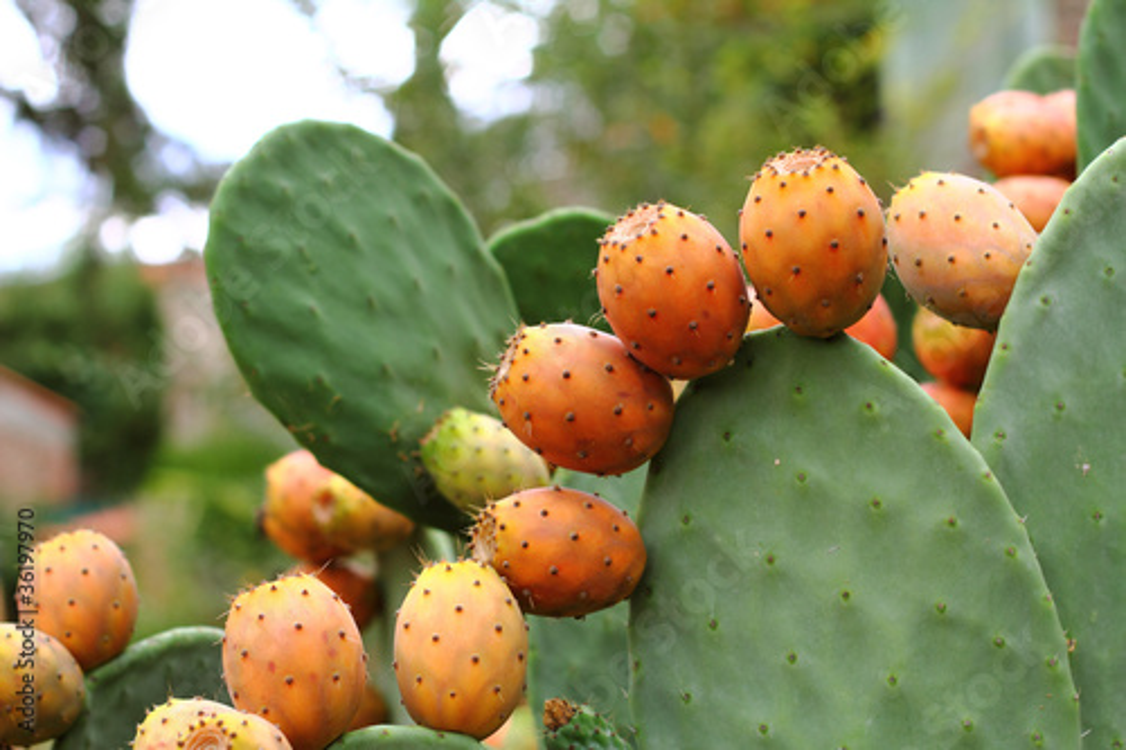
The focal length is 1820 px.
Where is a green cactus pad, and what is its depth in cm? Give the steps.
Location: (354, 302)
Edge pixels: (287, 127), (440, 523)
Apparent size = sqrt((440 - 287)^2 + (523 - 127)^2) = 425 px
Physical size ≈ 19.8 cm
Distance from the camera = focal length * physical size / apparent size = 1820 * 19.8 / 425 = 84.8 cm
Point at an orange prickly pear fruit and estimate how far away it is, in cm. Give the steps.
Location: (814, 242)
Edge pixels: (798, 152), (829, 334)
Apparent size = sqrt((829 - 798)^2 + (334 - 152)^2) = 185 px
Physical size ≈ 6.8 cm
Distance from the camera = focal length * physical size / apparent size = 1820 * 6.8 / 185 = 66.9 cm
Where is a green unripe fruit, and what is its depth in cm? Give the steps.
Location: (478, 460)
Edge pixels: (422, 442), (548, 480)
Apparent size = sqrt((548 - 422)^2 + (480 - 442)^2) = 132 px
Physical size ≈ 6.0 cm
Distance from the camera = focal length * physical size / apparent size = 1820 * 6.0 / 132 = 82.7 cm
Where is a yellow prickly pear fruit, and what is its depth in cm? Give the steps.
Location: (460, 649)
Edge pixels: (456, 564), (465, 733)
Apparent size = sqrt((465 - 456)^2 + (733 - 564)^2) = 169 px
Physical size ≈ 6.2 cm
Distance from the camera = focal length * physical size / apparent size = 1820 * 6.2 / 169 = 66.8 cm
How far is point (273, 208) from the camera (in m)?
0.83
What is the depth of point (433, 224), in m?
0.90
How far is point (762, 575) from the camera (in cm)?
68.1
